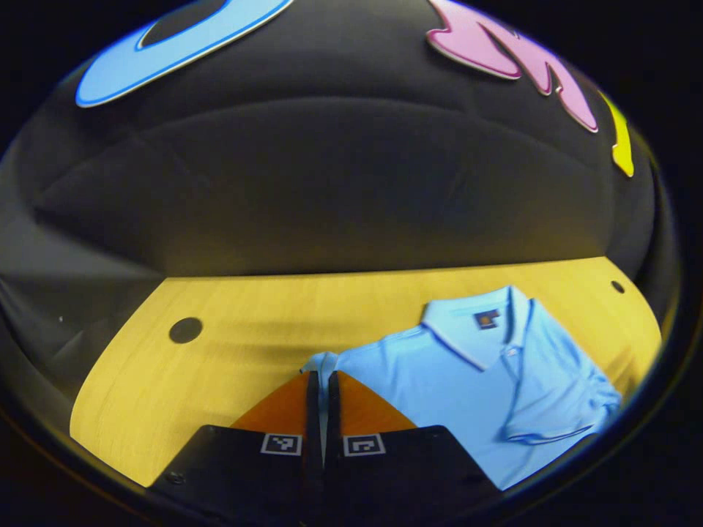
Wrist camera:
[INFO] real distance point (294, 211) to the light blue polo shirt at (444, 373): 24.5 cm
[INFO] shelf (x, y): Not found
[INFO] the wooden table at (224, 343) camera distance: 21.3 cm
